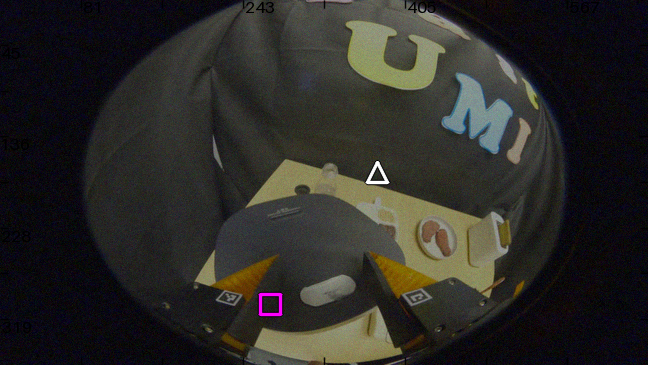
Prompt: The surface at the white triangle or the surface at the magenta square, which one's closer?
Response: the surface at the magenta square

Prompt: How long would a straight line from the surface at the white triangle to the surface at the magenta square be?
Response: 68.5 centimetres

